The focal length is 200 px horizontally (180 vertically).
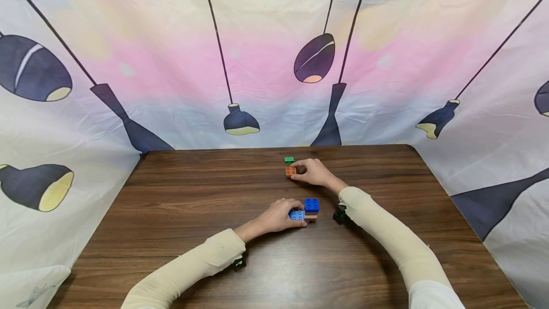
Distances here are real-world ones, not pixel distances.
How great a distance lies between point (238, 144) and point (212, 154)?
4.05 inches

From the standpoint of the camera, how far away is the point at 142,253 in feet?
1.619

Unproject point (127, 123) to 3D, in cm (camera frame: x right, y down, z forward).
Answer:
(-44.8, -10.0, 59.1)

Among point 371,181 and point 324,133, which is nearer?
point 371,181

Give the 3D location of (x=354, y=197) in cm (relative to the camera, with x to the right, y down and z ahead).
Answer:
(17.4, 11.2, 47.4)

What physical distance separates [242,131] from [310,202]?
0.339 meters

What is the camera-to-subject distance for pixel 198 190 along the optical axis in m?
0.621

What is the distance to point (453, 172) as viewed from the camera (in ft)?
1.883

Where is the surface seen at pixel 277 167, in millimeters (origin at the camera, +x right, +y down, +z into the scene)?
(-13, 51, 682)

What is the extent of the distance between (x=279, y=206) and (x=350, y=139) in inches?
15.68

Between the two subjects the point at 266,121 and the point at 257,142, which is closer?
the point at 266,121

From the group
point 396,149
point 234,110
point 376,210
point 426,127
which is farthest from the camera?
point 396,149

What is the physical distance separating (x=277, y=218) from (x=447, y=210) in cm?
47.7

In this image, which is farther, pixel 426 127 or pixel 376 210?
pixel 426 127

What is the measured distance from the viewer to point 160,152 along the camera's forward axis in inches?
29.59

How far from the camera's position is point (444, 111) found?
0.572 metres

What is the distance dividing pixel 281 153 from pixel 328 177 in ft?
0.768

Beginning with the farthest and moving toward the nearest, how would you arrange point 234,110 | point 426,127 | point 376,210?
point 426,127 > point 234,110 > point 376,210

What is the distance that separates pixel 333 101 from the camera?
1.932 feet

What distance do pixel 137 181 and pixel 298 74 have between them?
0.615 metres

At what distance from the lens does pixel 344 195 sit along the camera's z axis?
49.0cm

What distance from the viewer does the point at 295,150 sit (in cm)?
75.1

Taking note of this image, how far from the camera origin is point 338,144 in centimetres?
75.4
